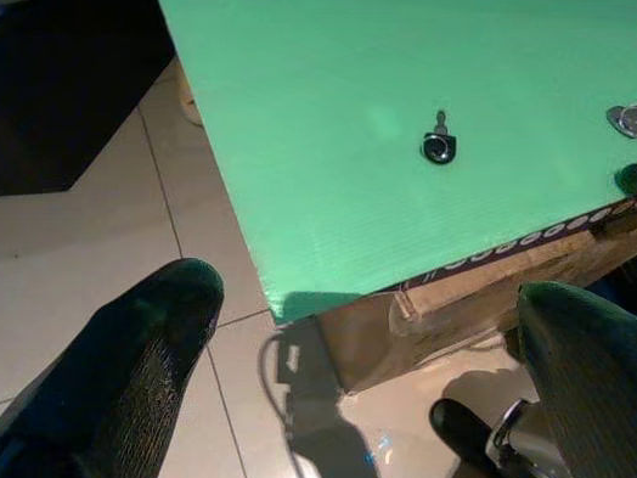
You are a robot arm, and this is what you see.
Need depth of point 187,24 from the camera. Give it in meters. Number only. 0.335
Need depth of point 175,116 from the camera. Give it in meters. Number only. 0.929
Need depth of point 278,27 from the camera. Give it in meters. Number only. 0.338
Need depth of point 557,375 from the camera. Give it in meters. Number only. 0.085
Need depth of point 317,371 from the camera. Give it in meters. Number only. 0.762
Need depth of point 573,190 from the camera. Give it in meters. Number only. 0.298
